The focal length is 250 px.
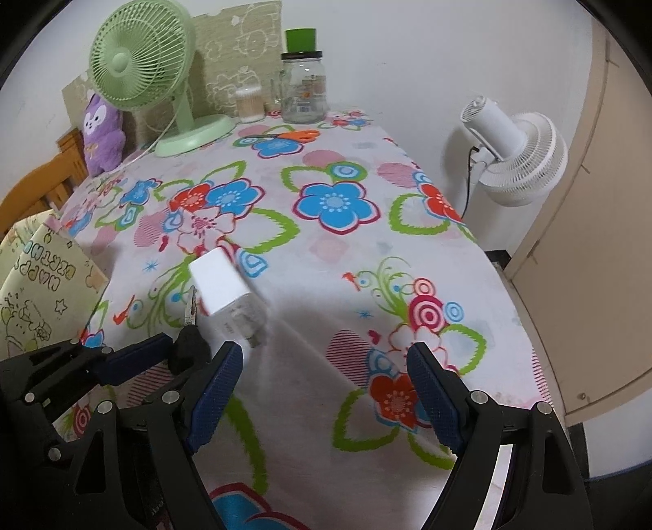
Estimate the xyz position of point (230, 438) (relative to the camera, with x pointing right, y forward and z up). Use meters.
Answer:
(-0.051, 0.111, -0.088)

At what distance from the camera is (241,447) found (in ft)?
0.355

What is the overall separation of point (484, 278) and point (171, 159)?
0.469m

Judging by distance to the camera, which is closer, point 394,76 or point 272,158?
point 272,158

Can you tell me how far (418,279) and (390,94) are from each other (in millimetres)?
535

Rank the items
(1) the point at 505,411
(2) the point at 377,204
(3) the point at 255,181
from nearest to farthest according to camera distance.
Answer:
(1) the point at 505,411, (2) the point at 377,204, (3) the point at 255,181

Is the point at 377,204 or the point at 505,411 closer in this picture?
the point at 505,411

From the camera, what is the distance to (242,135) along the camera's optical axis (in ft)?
1.197

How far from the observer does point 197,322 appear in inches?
6.13

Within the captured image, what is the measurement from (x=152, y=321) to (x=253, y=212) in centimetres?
13.3

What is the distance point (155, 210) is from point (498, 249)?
129.5 centimetres

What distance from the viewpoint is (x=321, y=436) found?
0.373ft

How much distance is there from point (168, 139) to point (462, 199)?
0.874 metres

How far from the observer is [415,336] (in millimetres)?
148

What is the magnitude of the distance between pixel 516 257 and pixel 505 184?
0.773m

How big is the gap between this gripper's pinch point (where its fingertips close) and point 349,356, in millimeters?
20

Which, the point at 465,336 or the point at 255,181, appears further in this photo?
the point at 255,181

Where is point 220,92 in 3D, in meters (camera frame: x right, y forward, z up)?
(-0.229, 0.404, 0.412)

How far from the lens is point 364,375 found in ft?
0.437

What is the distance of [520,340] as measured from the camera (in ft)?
0.460

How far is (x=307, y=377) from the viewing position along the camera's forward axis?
134mm

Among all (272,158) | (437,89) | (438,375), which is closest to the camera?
(438,375)

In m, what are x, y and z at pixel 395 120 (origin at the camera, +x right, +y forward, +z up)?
(0.179, 0.522, 0.398)

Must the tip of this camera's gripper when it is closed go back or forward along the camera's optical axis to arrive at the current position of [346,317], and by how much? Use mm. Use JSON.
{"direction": "forward", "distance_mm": 28}

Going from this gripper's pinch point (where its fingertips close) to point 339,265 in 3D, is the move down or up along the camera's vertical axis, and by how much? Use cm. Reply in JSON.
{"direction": "up", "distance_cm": 4.6}

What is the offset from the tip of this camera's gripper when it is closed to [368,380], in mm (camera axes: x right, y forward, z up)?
(24, 2, -20)

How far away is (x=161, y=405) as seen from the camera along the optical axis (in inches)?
2.52
